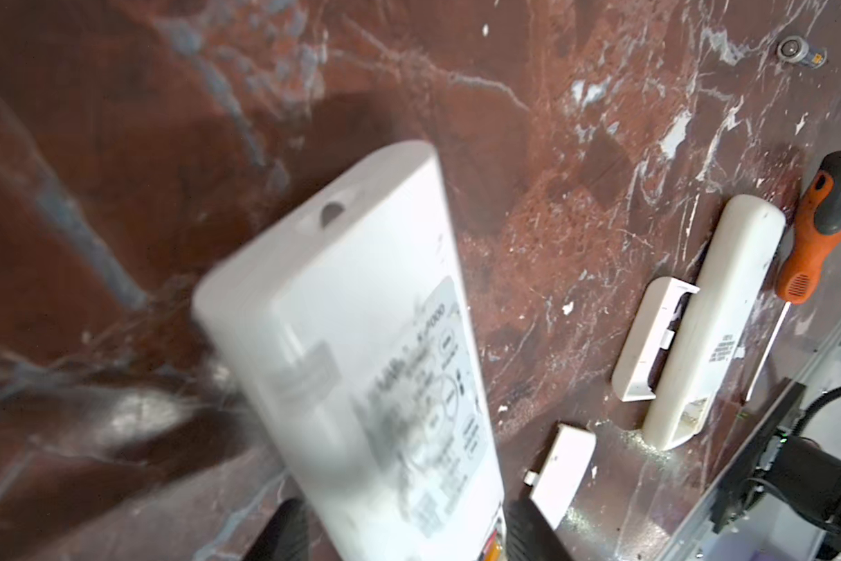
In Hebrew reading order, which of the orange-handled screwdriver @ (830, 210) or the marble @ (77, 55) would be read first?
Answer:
The orange-handled screwdriver.
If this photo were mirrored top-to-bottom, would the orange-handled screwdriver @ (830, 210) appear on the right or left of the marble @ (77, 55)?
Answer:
Right.
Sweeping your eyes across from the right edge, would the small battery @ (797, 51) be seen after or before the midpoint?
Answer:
Before.
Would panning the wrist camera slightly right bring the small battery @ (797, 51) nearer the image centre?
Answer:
Yes.
